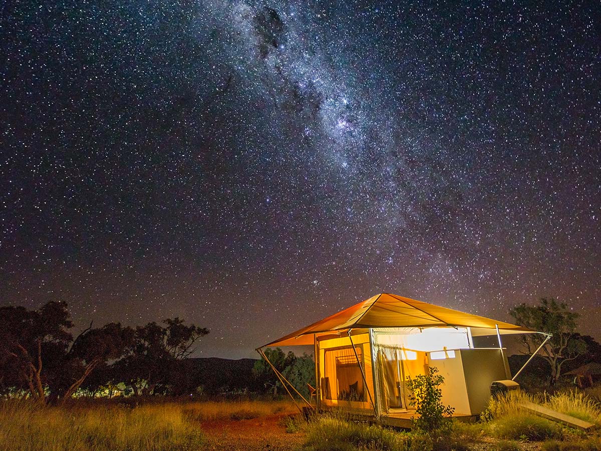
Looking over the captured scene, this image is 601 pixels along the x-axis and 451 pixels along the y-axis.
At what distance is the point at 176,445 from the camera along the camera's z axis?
6.04 meters

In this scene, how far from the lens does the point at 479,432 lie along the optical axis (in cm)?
658

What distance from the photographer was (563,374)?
83.8ft

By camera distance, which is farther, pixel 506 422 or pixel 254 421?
pixel 254 421

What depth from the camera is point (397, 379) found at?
30.8ft

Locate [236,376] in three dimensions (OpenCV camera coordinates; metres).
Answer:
(-4.62, 10.80, 28.83)

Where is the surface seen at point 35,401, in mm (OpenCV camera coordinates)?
(-7807, 5178, 11844)

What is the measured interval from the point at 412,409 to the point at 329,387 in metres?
2.78

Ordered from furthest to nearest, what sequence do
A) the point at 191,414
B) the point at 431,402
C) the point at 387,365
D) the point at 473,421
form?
the point at 191,414 > the point at 387,365 > the point at 473,421 > the point at 431,402

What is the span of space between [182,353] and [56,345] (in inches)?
342

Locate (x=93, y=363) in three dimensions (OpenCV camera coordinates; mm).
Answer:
(-7641, 5085, 14852)

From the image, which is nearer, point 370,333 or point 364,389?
point 370,333

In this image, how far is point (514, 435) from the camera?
610 centimetres

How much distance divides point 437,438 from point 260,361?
72.2ft

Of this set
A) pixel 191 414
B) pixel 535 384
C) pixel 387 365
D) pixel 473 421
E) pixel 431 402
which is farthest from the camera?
pixel 535 384

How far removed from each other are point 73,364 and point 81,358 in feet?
1.93

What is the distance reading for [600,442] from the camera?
206 inches

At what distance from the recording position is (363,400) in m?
9.73

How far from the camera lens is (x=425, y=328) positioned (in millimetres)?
9297

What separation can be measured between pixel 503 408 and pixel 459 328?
221cm

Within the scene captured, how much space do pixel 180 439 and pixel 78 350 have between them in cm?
1052

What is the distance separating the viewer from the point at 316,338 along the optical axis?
1162cm

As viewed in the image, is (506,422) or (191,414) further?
(191,414)
